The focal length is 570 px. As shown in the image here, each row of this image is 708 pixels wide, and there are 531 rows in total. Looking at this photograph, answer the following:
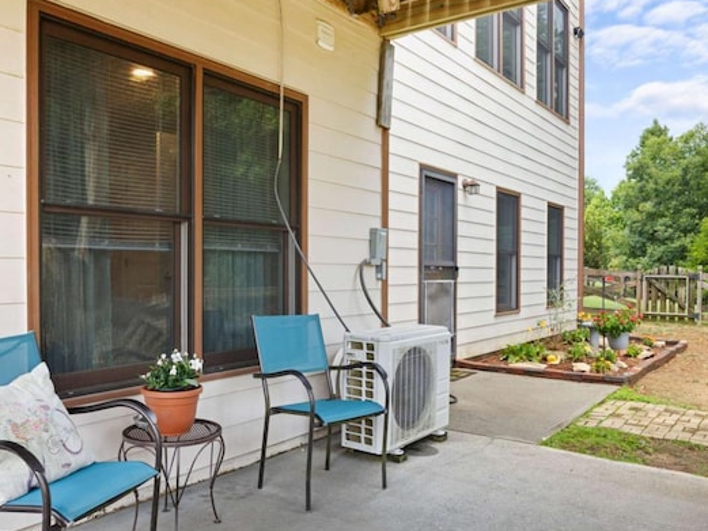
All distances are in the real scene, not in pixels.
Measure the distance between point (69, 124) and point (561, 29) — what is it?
818cm

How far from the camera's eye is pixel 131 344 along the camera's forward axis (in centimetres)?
280

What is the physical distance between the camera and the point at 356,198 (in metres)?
4.30

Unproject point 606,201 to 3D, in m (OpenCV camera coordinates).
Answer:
(17.42, -4.39, 39.08)

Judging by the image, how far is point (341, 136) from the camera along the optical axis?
414 cm

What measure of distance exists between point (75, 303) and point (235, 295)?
977 mm

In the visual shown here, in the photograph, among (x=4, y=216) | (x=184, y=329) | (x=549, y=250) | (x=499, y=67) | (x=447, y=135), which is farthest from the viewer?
(x=549, y=250)

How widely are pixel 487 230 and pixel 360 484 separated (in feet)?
14.0

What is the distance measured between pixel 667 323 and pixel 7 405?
484 inches

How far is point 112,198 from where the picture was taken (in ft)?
8.83

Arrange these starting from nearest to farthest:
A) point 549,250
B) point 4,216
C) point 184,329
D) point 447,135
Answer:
point 4,216
point 184,329
point 447,135
point 549,250

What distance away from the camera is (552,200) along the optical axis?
845cm

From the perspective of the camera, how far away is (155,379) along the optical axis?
2.45 meters

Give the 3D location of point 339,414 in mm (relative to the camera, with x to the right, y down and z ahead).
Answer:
(-76, 767, 2903)

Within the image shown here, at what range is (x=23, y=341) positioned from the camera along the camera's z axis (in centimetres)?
214

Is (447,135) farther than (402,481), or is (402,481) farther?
(447,135)

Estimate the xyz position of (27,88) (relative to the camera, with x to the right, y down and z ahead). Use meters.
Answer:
(-1.34, -0.72, 2.34)

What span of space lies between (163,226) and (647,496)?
284 cm

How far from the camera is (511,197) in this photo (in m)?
7.38

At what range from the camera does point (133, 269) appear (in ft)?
9.23

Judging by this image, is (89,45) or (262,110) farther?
(262,110)

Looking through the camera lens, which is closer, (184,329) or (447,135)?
(184,329)

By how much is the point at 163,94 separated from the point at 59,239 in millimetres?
952
